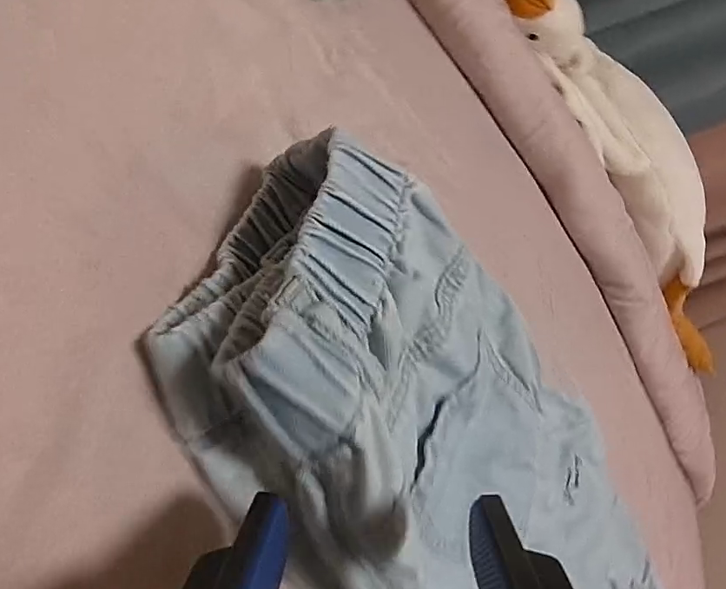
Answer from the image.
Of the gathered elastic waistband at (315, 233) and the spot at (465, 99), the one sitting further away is the spot at (465, 99).
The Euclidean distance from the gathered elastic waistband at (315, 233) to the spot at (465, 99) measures 0.366 m.
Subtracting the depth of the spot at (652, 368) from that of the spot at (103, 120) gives -0.519 m.
